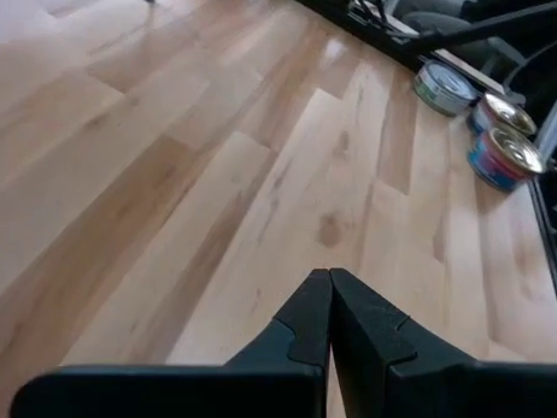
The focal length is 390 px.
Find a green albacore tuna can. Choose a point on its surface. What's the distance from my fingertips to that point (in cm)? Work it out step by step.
Where the fingertips would meet: pixel (332, 288), depth ≈ 11.0 cm
Green albacore tuna can: pixel (445, 89), depth ≈ 53.7 cm
Forward = object depth - fingertip depth = 53.7 - 11.0 = 42.7 cm
Right of the fingertips ≈ 19.6 cm
Down from the fingertips ≈ -20.0 cm
Total distance = √(forward² + right² + down²) = √(42.7² + 19.6² + (-20.0)²) = 51.1 cm
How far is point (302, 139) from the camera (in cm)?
37.6
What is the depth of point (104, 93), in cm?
30.3
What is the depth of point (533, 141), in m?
0.555
